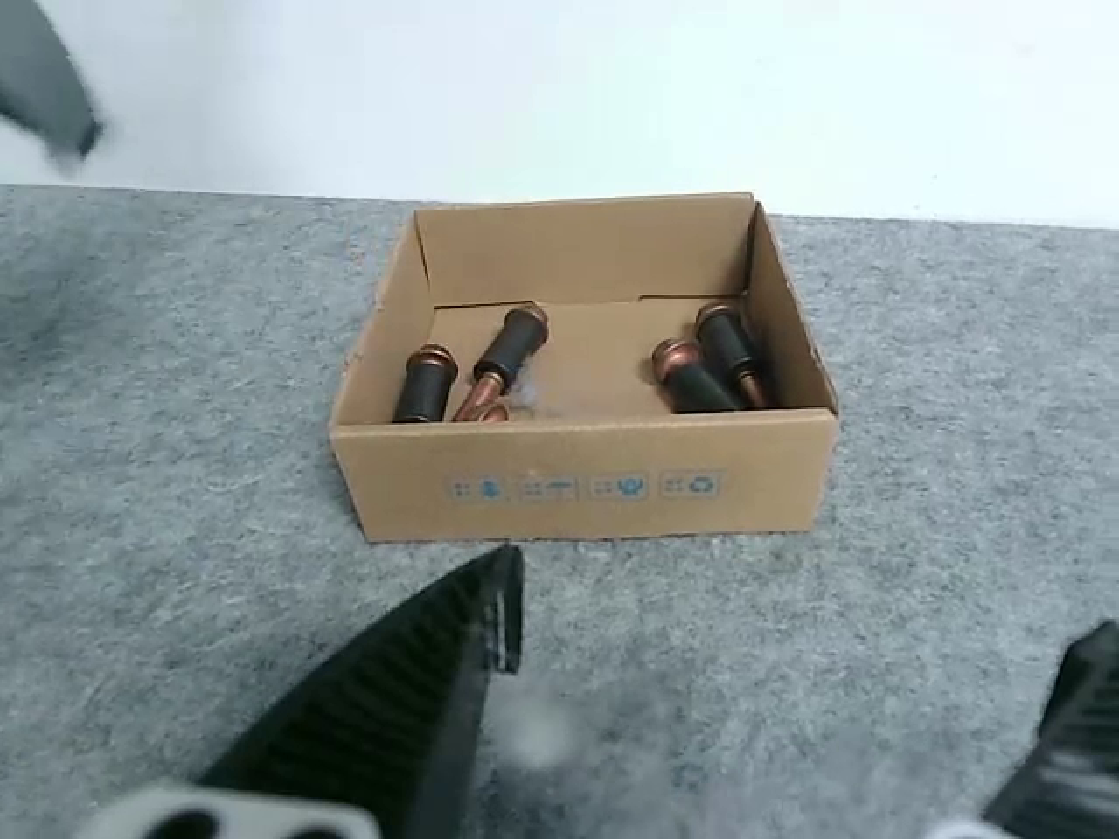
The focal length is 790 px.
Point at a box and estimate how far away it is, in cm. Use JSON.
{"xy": [604, 462], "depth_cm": 24.3}
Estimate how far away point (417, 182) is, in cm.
47.0
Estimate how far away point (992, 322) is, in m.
0.354
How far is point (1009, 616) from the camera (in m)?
0.237
